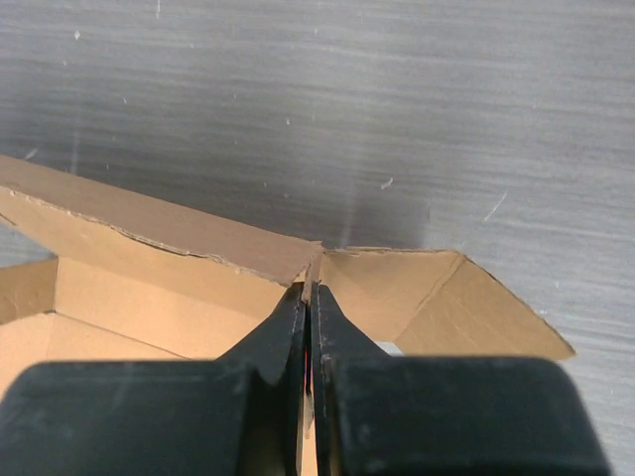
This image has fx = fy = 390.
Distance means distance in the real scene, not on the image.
[request] The spot at pixel 600,33 to the spot at pixel 442,17, how far? Round it.
[reply] 12 centimetres.
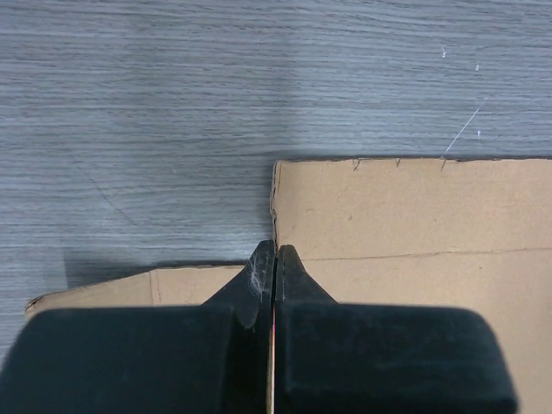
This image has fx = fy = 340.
[request] The spot at pixel 503,343 to the spot at pixel 538,175, how far? Round it.
[reply] 12 centimetres.
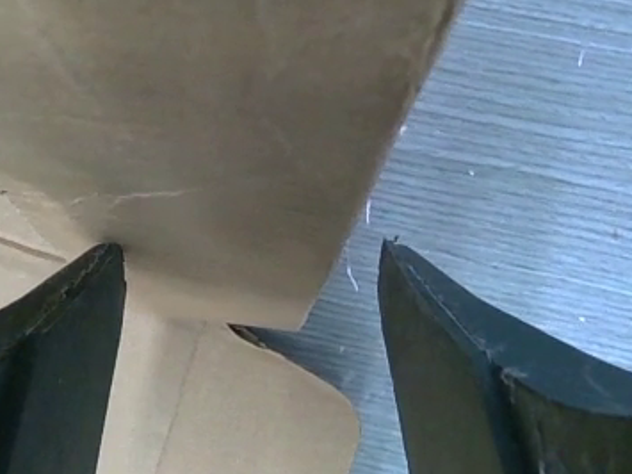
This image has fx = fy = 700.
[request] The spot at pixel 542,353 to the spot at pixel 431,303, how far? Round it.
[reply] 2 centimetres.
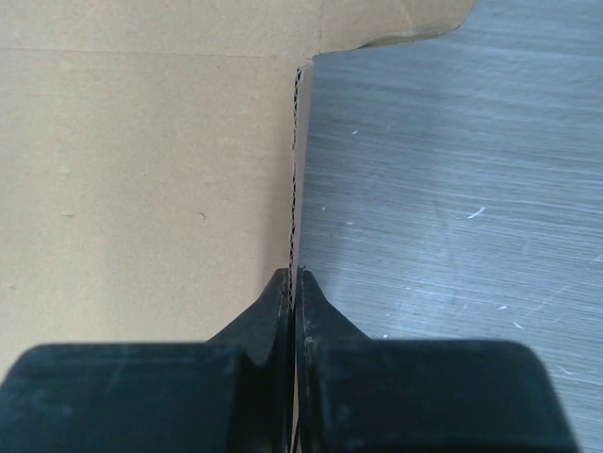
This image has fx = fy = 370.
[request] The spot at pixel 371,35 to the spot at pixel 381,209, how far? Round it.
[reply] 12 centimetres.
